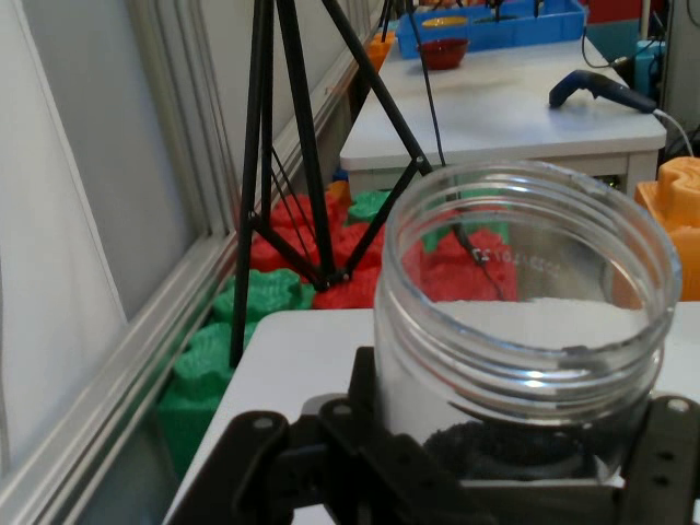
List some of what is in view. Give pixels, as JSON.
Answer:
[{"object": "jar", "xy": [525, 329]}]

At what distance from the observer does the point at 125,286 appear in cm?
91.4

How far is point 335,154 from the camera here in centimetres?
208.4

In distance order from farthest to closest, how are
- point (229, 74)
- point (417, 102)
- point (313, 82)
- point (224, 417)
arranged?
point (313, 82), point (417, 102), point (229, 74), point (224, 417)

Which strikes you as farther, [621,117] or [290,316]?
[621,117]

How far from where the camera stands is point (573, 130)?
129.9cm

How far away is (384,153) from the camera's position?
134.1 centimetres

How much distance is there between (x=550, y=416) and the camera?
0.421 ft

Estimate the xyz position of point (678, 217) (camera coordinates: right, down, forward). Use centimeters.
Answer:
(38.2, -5.4, 77.7)

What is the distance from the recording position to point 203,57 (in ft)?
3.359

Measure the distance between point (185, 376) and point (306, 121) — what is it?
1.195 feet

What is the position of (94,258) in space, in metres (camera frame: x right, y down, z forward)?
(-0.324, -0.006, 0.846)

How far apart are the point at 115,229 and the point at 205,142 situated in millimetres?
248

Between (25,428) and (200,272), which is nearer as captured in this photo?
(25,428)

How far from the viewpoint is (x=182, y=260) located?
3.426ft

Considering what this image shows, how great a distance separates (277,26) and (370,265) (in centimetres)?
101.3

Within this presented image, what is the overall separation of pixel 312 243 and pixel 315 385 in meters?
0.473

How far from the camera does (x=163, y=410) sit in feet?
2.796
